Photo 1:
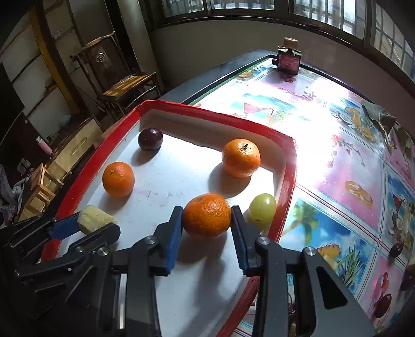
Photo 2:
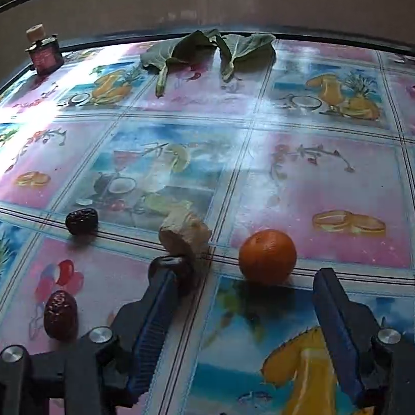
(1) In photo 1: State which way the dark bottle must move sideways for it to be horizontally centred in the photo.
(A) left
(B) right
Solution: A
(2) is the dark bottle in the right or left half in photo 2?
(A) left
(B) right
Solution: A
